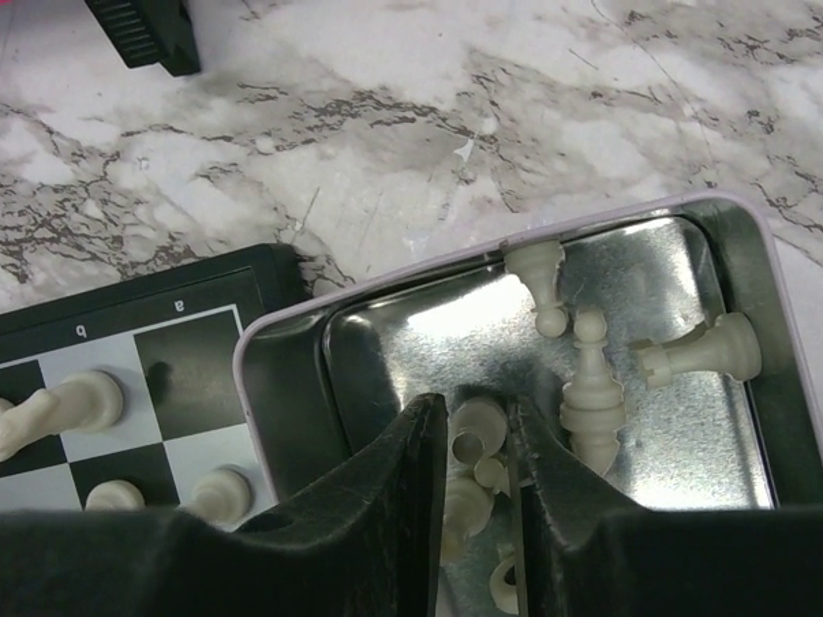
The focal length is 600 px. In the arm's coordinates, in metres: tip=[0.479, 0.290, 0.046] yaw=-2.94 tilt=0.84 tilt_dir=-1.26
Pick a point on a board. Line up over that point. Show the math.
Board: at (149, 331)
Spot straight below the gripper: (486, 395)
Error right in the picture ≈ -0.094 m
Error up in the picture ≈ 0.019 m
Picture right, in the arm's axes = (cos(yaw), sin(yaw)) = (cos(-2.94), sin(-2.94)) = (-0.980, -0.200)
Picture up, in the arm's axes = (-sin(yaw), cos(yaw)) = (0.200, -0.980)
Move = error right × picture right + error up × picture up = -0.094 × (-0.980, -0.200) + 0.019 × (0.200, -0.980) = (0.096, 0.000) m
Target = tip + move = (0.479, 0.290) + (0.096, 0.000) = (0.575, 0.290) m
Distance to move = √(0.096² + 0.000²) = 0.096 m
Already lined up (within 0.02 m)? 0.096 ≥ 0.02, so no
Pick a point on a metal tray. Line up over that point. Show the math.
Metal tray: at (426, 331)
Spot straight below the gripper: (486, 395)
Error right in the picture ≈ -0.018 m
Error up in the picture ≈ 0.019 m
Picture right, in the arm's axes = (cos(yaw), sin(yaw)) = (cos(-2.94), sin(-2.94)) = (-0.980, -0.200)
Picture up, in the arm's axes = (-sin(yaw), cos(yaw)) = (0.200, -0.980)
Move = error right × picture right + error up × picture up = -0.018 × (-0.980, -0.200) + 0.019 × (0.200, -0.980) = (0.021, -0.015) m
Target = tip + move = (0.479, 0.290) + (0.021, -0.015) = (0.500, 0.275) m
Distance to move = √(0.021² + (-0.015)²) = 0.026 m
Already lined up (within 0.02 m)? 0.026 ≥ 0.02, so no
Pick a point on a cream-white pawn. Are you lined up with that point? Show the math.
Cream-white pawn: at (595, 392)
Spot straight below the gripper: (486, 395)
Error right in the picture ≈ 0.030 m
Error up in the picture ≈ 0.003 m
Picture right, in the arm's axes = (cos(yaw), sin(yaw)) = (cos(-2.94), sin(-2.94)) = (-0.980, -0.200)
Picture up, in the arm's axes = (-sin(yaw), cos(yaw)) = (0.200, -0.980)
Move = error right × picture right + error up × picture up = 0.030 × (-0.980, -0.200) + 0.003 × (0.200, -0.980) = (-0.029, -0.009) m
Target = tip + move = (0.479, 0.290) + (-0.029, -0.009) = (0.450, 0.281) m
Distance to move = √((-0.029)² + (-0.009)²) = 0.030 m
Lined up (within 0.02 m)? 0.030 ≥ 0.02, so no
